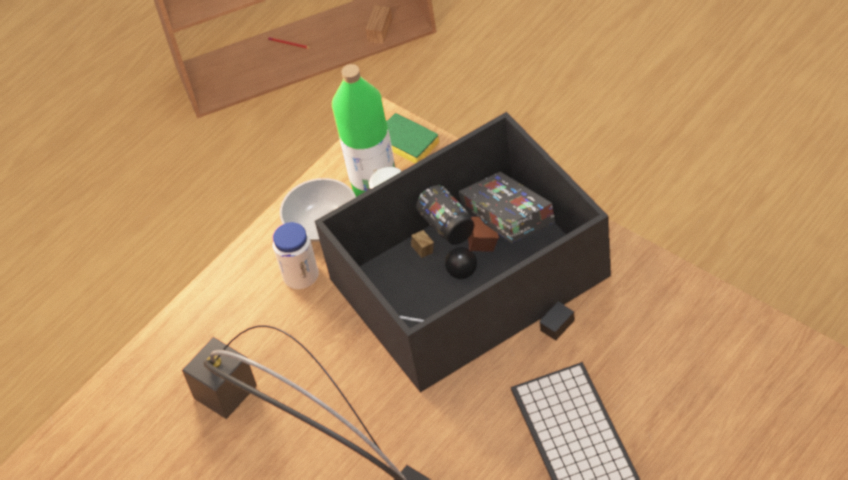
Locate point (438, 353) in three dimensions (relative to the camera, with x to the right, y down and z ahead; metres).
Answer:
(0.024, 0.188, 2.765)

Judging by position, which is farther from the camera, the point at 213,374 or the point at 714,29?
the point at 714,29

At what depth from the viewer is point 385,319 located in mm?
2760

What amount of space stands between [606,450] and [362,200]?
600mm

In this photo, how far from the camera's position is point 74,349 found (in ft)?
12.766

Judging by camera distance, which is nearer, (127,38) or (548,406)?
(548,406)

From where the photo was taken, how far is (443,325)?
2719 millimetres

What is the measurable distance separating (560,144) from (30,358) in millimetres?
1369

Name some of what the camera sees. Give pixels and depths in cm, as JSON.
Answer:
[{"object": "sponge", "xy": [410, 138], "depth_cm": 313.6}, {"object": "block", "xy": [557, 321], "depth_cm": 283.7}]

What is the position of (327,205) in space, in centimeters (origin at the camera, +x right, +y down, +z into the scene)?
(-17.8, -6.4, 308.5)

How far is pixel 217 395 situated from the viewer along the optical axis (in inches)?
108.89

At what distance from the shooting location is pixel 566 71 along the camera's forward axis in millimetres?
4252

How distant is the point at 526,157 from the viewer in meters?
2.956

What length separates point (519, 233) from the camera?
2.834 metres

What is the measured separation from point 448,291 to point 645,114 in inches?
53.56

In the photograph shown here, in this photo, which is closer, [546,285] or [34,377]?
[546,285]

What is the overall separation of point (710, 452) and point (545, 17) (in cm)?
193.9

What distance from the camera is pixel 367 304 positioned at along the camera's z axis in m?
2.820
